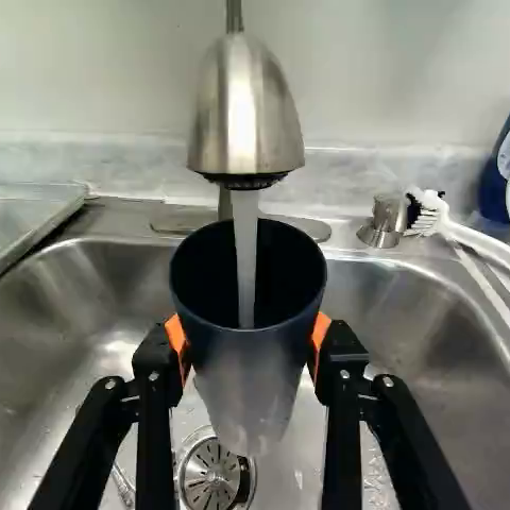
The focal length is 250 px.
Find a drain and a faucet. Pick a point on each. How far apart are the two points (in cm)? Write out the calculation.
Drain: at (217, 478), depth ≈ 32.7 cm
Faucet: at (384, 228), depth ≈ 32.4 cm
Offset in the image plane ≈ 39.0 cm
Depth offset = 32.7 - 32.4 = 0.3 cm
Total distance = √(offset in the image plane² + depth offset²) = √(39.0² + 0.3²) = 39.0 cm
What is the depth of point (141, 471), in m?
0.085
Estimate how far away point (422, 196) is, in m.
0.332
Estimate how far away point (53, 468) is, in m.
0.085
